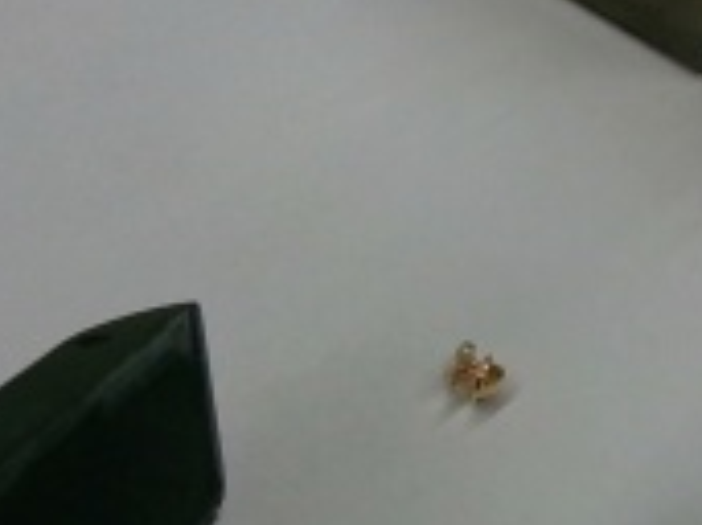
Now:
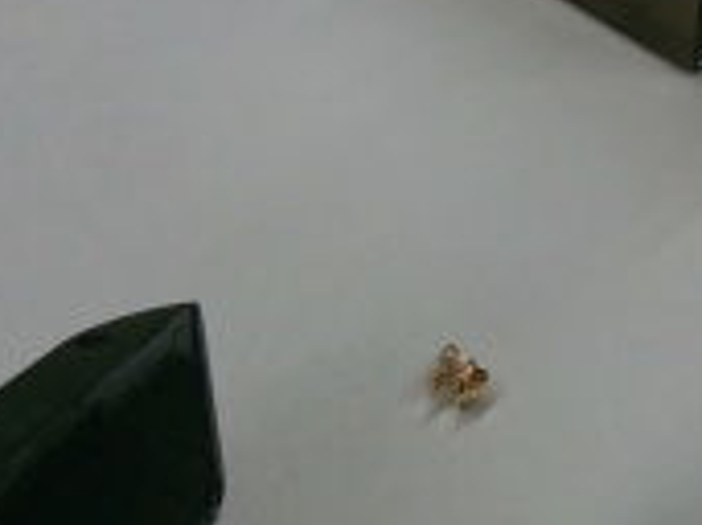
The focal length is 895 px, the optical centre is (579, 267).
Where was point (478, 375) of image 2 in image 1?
[494, 371]
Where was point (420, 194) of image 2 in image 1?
[435, 195]
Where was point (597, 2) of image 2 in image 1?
[609, 5]
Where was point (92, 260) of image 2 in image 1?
[113, 259]
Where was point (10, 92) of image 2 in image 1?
[31, 94]
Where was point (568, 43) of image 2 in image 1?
[580, 45]
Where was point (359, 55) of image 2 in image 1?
[373, 58]
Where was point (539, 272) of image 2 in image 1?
[553, 272]
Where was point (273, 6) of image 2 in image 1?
[288, 9]
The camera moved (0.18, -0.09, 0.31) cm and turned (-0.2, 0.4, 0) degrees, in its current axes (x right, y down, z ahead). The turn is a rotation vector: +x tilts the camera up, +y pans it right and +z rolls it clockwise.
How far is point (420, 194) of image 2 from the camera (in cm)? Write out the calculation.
Match in image 1: (435, 195)
Lens distortion: small
With the camera's turn undone = (435, 195) rotated by (0.2, -0.4, 0) degrees = (429, 192)
Parallax in x = 429 - 420 = 9 px, too small to triangulate
Depth: about 24.1 cm
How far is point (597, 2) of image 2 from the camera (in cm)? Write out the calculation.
Match in image 1: (609, 5)
Lens distortion: small
With the camera's turn undone = (609, 5) rotated by (0.2, -0.4, 0) degrees = (603, 2)
Parallax in x = 603 - 597 = 6 px, too small to triangulate
Depth: about 28.7 cm
